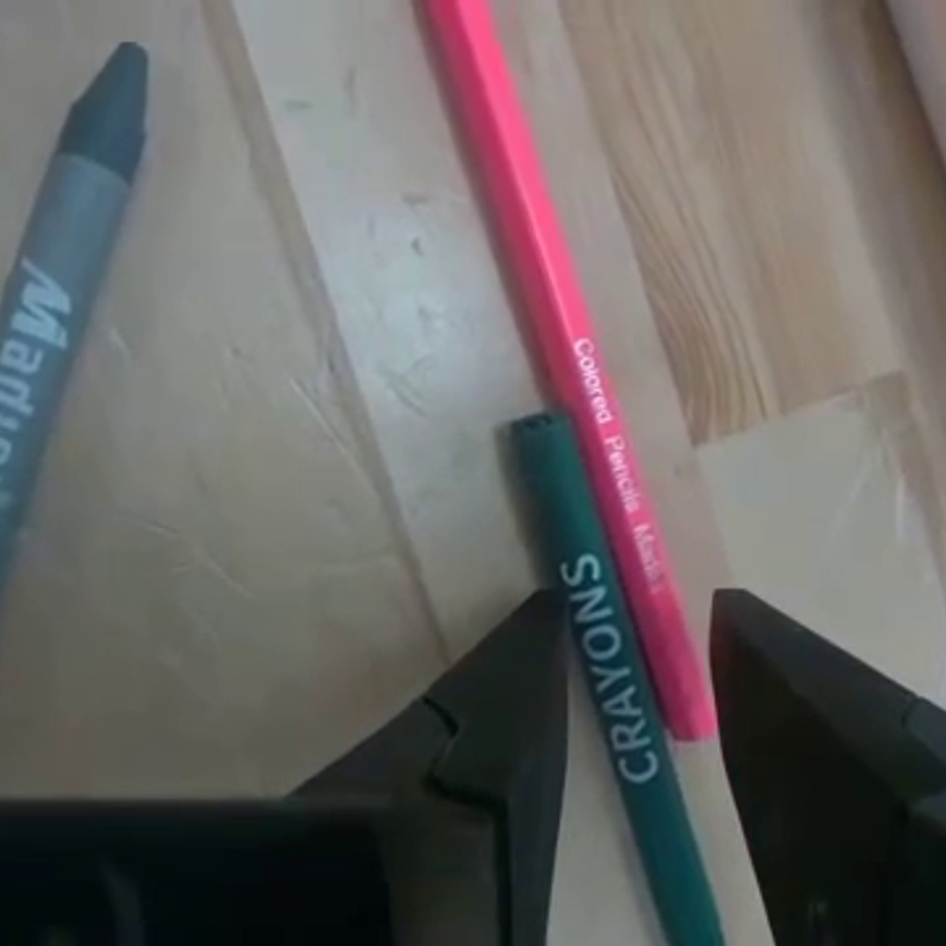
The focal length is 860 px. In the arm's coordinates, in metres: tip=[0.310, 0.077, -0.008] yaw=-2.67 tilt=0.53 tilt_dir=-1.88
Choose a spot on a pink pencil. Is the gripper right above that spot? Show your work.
Pink pencil: at (558, 342)
Where the gripper would land: (617, 618)
Offset right in the image ≈ -0.008 m
Offset up in the image ≈ 0.037 m
Image right, in the arm's axes = (cos(yaw), sin(yaw)) = (cos(-2.67), sin(-2.67)) = (-0.891, -0.454)
Image up, in the arm's axes = (-sin(yaw), cos(yaw)) = (0.454, -0.891)
Move = offset right · image right + offset up · image up = -0.008 · (-0.891, -0.454) + 0.037 · (0.454, -0.891) = (0.024, -0.029) m
New position = tip + move = (0.310, 0.077) + (0.024, -0.029) = (0.334, 0.048) m
Length of the move = √(0.024² + (-0.029)²) = 0.038 m
Lined up (within 0.02 m)? 0.038 ≥ 0.02, so no
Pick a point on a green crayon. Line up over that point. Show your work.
Green crayon: at (613, 687)
Where the gripper would land: (617, 618)
Offset right in the image ≈ -0.001 m
Offset up in the image ≈ -0.010 m
Image right, in the arm's axes = (cos(yaw), sin(yaw)) = (cos(-2.67), sin(-2.67)) = (-0.891, -0.454)
Image up, in the arm's axes = (-sin(yaw), cos(yaw)) = (0.454, -0.891)
Move = offset right · image right + offset up · image up = -0.001 · (-0.891, -0.454) + (-0.010) · (0.454, -0.891) = (-0.004, 0.009) m
New position = tip + move = (0.310, 0.077) + (-0.004, 0.009) = (0.306, 0.086) m
Length of the move = √((-0.004)² + 0.009²) = 0.010 m
Already lined up (within 0.02 m)? 0.010 < 0.02, so yes
